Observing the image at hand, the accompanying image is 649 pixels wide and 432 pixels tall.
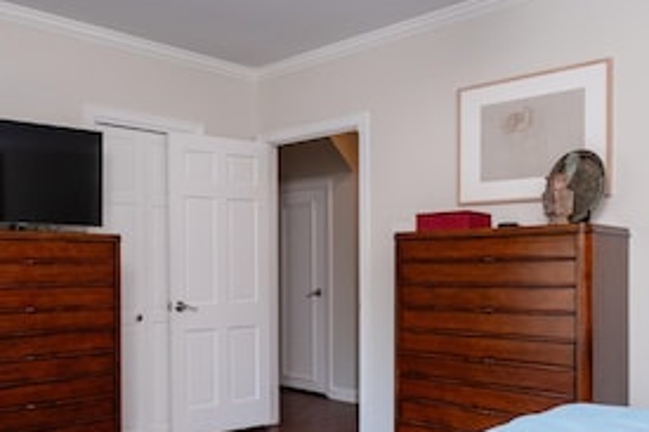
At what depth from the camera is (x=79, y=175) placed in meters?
3.72

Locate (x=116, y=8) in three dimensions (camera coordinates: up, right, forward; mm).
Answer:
(1148, -1162, 3779)

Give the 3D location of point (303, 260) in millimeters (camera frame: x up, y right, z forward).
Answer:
(-433, -235, 6602)

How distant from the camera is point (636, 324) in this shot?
3.39m

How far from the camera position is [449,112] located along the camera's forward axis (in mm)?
4068

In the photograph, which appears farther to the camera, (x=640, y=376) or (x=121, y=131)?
(x=121, y=131)

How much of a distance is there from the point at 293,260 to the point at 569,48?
11.7 feet

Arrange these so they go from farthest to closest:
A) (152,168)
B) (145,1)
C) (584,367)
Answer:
(152,168)
(145,1)
(584,367)

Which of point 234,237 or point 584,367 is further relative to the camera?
point 234,237

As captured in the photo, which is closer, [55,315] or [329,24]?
[55,315]

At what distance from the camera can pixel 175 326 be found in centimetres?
438

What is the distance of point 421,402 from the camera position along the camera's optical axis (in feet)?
11.3

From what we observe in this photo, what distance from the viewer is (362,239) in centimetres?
442

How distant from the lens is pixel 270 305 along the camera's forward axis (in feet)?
16.2

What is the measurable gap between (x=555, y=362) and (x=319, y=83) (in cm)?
245

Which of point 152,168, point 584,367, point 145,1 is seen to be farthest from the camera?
point 152,168

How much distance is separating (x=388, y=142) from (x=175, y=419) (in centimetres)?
219

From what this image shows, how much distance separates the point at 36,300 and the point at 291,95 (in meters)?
2.41

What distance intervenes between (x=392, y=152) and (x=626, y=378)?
174cm

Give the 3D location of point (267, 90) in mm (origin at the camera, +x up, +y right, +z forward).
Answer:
(891, -435, 5050)

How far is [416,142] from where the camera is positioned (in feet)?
13.8

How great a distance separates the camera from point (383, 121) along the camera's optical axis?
4.35 m

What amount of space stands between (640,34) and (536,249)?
114 cm
